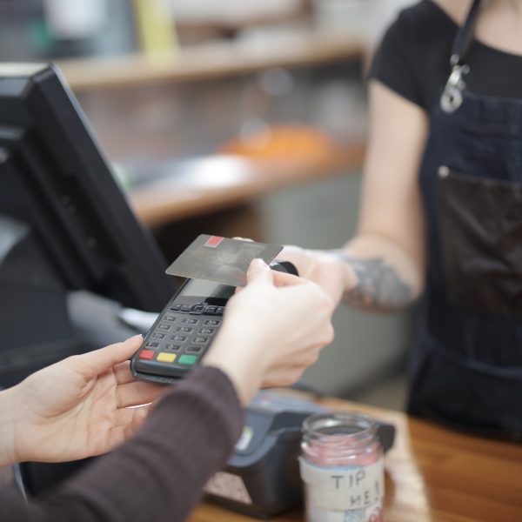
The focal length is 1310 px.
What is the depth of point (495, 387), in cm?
130.1
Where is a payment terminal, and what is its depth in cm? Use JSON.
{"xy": [184, 329], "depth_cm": 95.2}
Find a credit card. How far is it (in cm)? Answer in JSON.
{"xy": [221, 259], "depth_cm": 95.6}
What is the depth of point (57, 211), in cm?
117.0
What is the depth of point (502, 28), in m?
1.275
